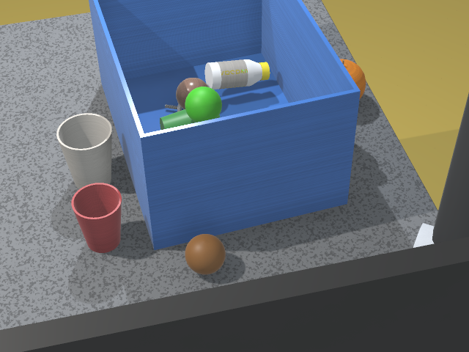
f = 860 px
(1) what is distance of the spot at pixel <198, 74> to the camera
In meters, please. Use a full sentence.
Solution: The picture puts the spot at pixel <198, 74> at a depth of 1.5 m.
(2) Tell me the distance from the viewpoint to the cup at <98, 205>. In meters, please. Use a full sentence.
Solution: Judging by eye, the cup at <98, 205> is 1.2 m from the camera.
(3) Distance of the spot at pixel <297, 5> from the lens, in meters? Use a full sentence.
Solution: Measured from the camera, the spot at pixel <297, 5> is 1.3 m away.
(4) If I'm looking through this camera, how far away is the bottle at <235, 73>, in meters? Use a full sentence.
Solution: From the lens, the bottle at <235, 73> is about 1.4 m away.
